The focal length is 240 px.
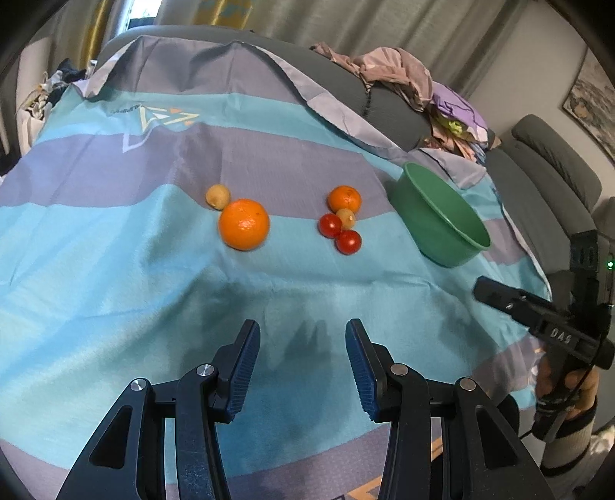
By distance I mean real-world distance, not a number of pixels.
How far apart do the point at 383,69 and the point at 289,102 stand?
32.1 centimetres

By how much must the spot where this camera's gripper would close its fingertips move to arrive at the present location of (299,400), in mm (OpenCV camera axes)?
(-4, 59, 12)

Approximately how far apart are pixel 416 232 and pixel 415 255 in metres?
0.063

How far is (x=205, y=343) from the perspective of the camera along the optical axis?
0.447 ft

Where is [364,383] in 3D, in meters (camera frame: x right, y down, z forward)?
(0.022, 0.045, 0.079)

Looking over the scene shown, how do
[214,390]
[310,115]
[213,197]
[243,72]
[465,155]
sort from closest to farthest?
[214,390] < [213,197] < [243,72] < [310,115] < [465,155]

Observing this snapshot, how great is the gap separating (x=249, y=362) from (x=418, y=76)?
0.801 metres

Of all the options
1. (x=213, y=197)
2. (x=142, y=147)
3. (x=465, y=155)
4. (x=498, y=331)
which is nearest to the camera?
(x=213, y=197)

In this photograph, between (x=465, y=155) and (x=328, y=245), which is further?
(x=465, y=155)

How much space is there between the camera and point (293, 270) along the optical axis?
0.219m

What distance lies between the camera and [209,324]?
140 millimetres

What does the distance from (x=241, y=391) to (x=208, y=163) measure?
0.839 feet

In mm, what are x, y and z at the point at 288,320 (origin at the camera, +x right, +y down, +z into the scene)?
(-13, 41, 168)

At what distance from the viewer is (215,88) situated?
407mm

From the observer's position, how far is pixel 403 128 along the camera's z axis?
616 millimetres

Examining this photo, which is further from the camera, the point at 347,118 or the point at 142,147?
the point at 347,118

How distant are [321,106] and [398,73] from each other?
11.35 inches

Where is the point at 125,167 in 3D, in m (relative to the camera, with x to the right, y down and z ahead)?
(-0.219, -0.116, 0.208)

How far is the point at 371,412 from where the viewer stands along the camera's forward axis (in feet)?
0.218

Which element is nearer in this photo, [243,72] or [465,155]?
[243,72]

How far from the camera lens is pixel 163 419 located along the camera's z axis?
0.061 metres

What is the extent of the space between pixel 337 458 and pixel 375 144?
2.047ft

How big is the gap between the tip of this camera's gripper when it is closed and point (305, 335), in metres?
0.043

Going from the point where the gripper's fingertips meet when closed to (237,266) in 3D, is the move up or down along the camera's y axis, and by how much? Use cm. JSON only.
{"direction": "up", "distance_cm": 3.2}

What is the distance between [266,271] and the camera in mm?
205

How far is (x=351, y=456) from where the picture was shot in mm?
126

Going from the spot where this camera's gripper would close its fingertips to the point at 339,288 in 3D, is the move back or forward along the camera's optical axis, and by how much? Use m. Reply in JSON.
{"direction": "forward", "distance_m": 0.057}
